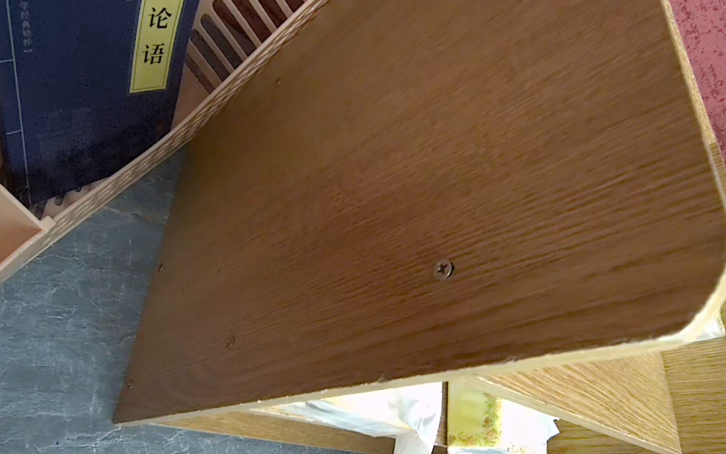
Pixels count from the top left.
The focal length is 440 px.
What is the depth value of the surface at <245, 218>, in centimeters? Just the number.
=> 30.3
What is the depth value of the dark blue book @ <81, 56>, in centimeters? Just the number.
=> 31.2
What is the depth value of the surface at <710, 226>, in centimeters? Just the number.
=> 10.6
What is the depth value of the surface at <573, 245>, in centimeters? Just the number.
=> 13.0
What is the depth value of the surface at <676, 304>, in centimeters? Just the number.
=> 10.4
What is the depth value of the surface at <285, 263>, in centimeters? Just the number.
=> 24.5
